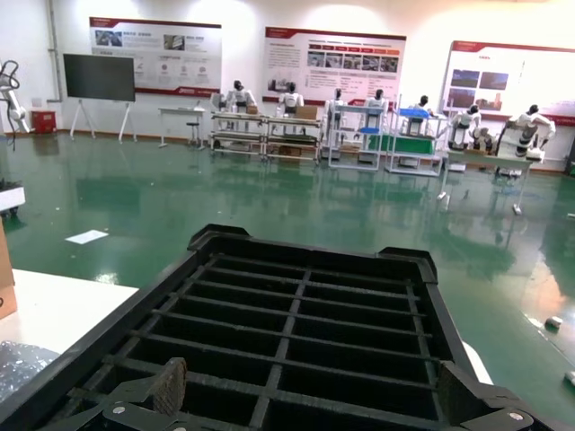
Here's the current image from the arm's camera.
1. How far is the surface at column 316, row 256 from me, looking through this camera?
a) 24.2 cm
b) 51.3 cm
b
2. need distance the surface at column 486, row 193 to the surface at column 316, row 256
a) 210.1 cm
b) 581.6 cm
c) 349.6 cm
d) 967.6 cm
b
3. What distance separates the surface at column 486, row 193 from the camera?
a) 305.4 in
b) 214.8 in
b
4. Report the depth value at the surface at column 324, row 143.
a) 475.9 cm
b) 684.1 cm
b
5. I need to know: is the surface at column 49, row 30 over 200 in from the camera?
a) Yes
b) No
a
